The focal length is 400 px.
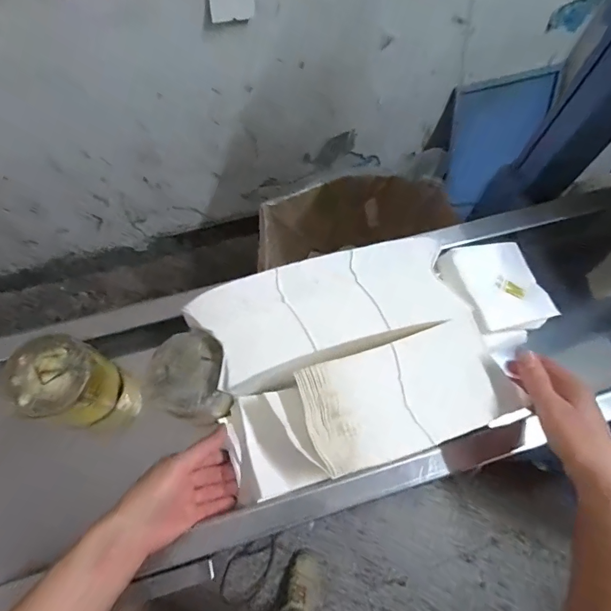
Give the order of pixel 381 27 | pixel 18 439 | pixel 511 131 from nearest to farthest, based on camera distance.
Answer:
pixel 18 439 → pixel 381 27 → pixel 511 131

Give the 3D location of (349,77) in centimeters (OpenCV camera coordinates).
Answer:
(13.3, -71.0, 123.0)

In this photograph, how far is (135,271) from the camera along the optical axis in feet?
5.54

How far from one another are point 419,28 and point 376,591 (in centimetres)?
172.0

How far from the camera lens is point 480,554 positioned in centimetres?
131.4

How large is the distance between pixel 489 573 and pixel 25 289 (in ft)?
6.28

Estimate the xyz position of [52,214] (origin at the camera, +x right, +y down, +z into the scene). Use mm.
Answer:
(-866, -313, 1343)

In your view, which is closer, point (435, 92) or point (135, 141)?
point (135, 141)

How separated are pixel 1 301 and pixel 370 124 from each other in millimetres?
1564

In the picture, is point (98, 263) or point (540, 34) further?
point (98, 263)

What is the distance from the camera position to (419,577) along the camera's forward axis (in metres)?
1.31

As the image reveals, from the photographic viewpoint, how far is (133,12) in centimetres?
95.9

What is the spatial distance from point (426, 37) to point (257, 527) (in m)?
1.63

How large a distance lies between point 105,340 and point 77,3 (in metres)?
0.85

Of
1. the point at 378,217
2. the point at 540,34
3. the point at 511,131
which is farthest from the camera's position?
the point at 511,131

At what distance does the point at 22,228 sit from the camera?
1.36 meters

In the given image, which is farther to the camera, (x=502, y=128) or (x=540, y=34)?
(x=502, y=128)

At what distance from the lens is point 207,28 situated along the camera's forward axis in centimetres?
95.4

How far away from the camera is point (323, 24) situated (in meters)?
1.06

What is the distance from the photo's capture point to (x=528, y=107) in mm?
1413

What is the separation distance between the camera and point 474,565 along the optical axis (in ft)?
4.28

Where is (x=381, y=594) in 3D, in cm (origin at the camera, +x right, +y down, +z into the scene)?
(23.1, 88.8, 128.5)

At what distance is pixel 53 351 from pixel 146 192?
1.06 meters
